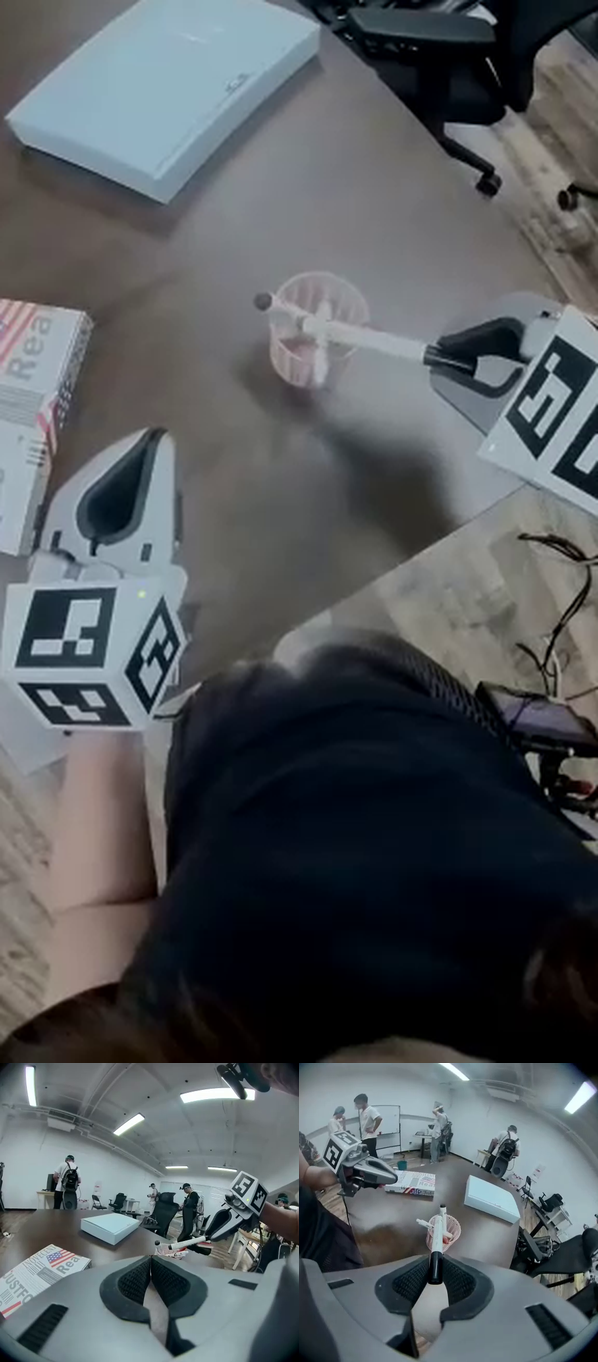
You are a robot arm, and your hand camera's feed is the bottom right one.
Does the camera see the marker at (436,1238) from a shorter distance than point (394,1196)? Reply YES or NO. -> YES
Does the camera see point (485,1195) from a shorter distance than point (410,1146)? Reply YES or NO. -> YES
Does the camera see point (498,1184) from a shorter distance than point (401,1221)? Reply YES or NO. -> NO
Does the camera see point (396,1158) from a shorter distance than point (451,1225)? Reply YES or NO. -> NO
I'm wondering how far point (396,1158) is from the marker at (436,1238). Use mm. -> 3342 mm
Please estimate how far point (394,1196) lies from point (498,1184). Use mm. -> 887 mm
